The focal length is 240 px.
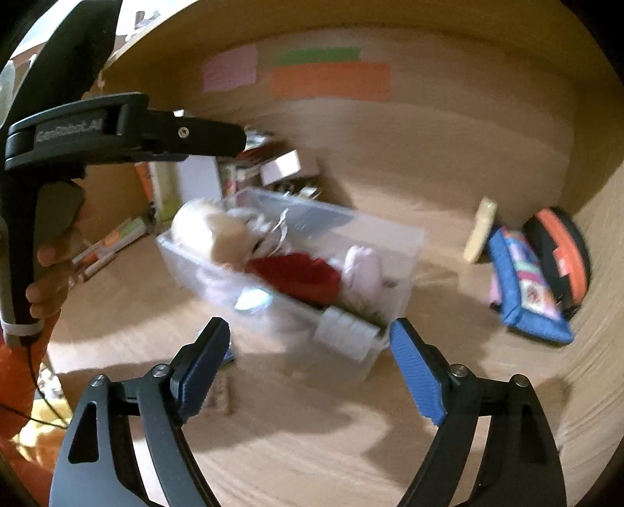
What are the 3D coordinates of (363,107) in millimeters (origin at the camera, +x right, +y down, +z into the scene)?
(84, -232, 310)

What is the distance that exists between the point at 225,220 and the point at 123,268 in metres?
0.253

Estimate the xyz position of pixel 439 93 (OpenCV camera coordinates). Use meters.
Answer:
(0.186, -0.236, 0.244)

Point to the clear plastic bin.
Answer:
(406, 250)

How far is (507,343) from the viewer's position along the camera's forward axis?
194 mm

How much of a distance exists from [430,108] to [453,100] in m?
0.039

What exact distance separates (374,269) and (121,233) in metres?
0.445

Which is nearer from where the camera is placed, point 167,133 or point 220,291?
point 167,133

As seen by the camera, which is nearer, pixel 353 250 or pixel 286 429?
pixel 286 429

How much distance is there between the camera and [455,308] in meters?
0.246

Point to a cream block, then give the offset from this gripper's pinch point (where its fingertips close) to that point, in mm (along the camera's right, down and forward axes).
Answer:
[482,230], offset (245, -77, 147)

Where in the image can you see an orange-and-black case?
(562, 250)

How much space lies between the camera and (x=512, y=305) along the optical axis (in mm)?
178

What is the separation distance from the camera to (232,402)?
0.169 m

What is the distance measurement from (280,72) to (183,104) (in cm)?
27.8

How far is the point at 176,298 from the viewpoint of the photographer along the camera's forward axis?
266mm

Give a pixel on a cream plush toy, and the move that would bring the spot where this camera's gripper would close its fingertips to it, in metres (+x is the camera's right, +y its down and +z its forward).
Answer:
[215, 230], offset (-0.085, -0.062, 0.076)

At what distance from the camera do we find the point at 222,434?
144 mm

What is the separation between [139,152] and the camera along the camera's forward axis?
0.071 metres

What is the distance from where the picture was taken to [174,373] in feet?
0.223

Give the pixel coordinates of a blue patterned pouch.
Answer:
(527, 289)

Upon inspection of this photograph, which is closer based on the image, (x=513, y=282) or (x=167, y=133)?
(x=167, y=133)
